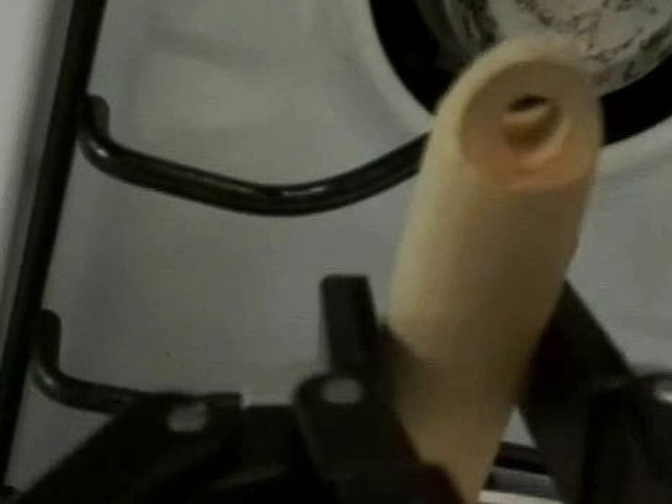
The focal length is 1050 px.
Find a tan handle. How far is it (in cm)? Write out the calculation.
Position in the image: (513, 140)
Opposite edges: (401, 242), (561, 284)
Apparent size = √((561 − 401)² + (284 − 242)²) = 165 px
Actual size ≈ 2.3 cm
Depth = focal length × actual size / apparent size = 1050 × 2.3 / 165 = 14.6 cm
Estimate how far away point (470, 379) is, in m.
0.15
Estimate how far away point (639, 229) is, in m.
0.28
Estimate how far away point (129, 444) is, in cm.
11.4
